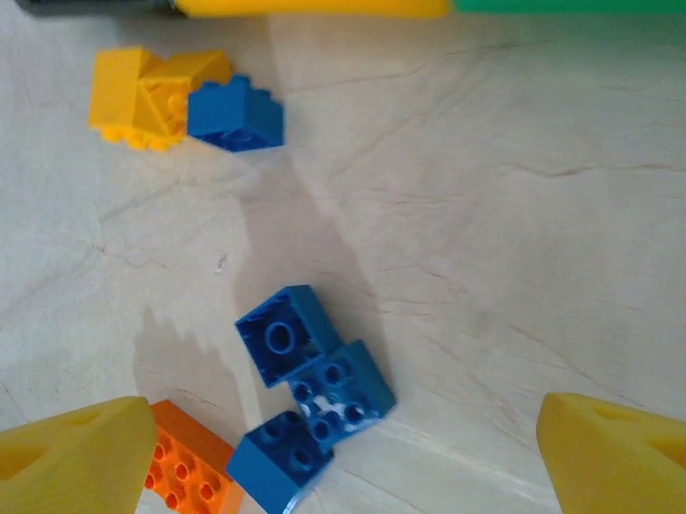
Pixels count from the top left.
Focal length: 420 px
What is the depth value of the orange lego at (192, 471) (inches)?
7.6 in.
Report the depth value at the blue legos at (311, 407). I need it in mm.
168 mm.
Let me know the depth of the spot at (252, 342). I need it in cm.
17.8 cm.
